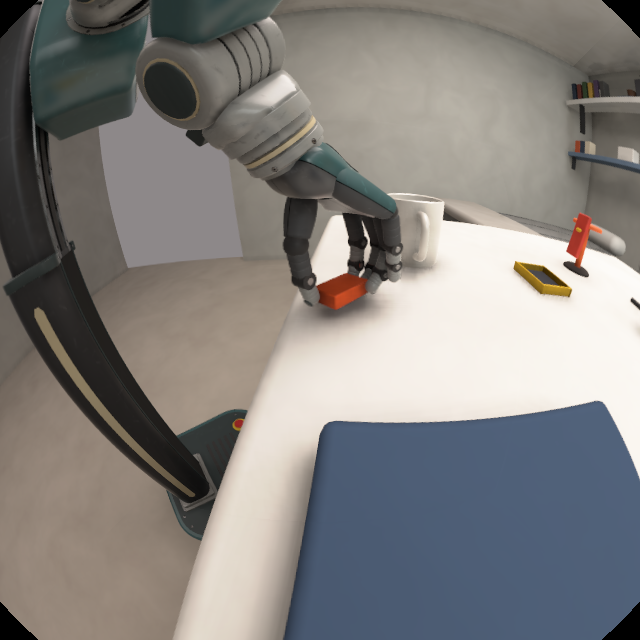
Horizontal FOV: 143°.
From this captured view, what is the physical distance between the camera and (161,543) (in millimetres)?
544

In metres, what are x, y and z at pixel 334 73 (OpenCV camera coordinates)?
(0.128, -2.176, 1.522)

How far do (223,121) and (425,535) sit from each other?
21.0cm

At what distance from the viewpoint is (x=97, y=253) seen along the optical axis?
2.416 metres

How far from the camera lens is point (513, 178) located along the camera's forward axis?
69.59 inches

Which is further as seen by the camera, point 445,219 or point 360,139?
point 360,139

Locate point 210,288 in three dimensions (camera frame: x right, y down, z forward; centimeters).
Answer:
(-100.3, -28.8, 219.6)

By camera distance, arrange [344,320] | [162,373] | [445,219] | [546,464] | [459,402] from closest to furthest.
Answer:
1. [546,464]
2. [459,402]
3. [344,320]
4. [162,373]
5. [445,219]

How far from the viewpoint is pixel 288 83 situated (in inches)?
4.22

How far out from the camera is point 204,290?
7.126ft

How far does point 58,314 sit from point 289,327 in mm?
311

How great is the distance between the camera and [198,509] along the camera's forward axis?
1.686 ft

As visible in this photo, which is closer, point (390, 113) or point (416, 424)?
point (416, 424)

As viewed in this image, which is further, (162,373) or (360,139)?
(360,139)

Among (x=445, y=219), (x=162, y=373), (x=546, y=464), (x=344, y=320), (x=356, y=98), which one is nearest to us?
(x=546, y=464)

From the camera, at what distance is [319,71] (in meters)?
1.522

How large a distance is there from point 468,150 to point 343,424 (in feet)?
8.769

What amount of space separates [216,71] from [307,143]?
0.070 metres

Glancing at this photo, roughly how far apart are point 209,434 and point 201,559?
2.484 ft

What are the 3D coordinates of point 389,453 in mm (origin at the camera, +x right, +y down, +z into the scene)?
(30, 59, 100)

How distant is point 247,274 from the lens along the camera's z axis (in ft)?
7.849

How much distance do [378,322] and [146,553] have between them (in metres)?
1.111

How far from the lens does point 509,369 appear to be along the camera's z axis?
0.174 meters
